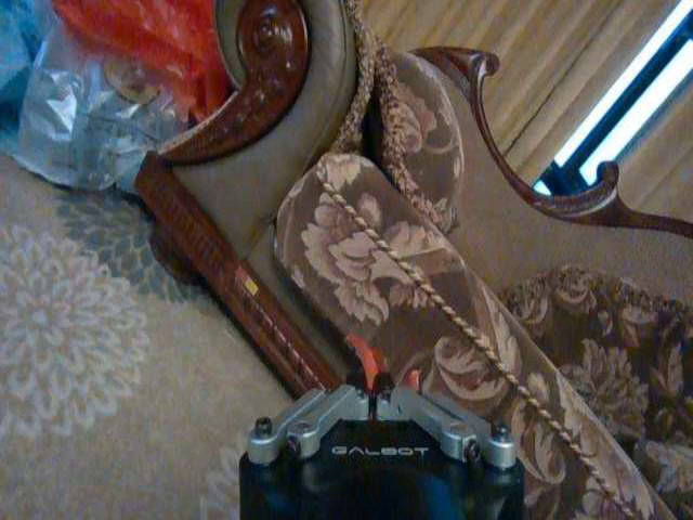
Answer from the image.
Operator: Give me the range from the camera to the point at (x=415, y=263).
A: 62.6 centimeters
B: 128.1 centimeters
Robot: A
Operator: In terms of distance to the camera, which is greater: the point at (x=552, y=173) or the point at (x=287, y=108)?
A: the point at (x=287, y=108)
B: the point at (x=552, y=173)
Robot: B
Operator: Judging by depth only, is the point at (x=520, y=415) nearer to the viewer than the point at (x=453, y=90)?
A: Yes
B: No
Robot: A
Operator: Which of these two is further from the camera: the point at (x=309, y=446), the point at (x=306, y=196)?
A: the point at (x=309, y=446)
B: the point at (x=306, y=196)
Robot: B
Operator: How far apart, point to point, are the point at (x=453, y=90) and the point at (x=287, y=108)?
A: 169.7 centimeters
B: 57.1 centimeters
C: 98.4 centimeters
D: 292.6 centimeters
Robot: C
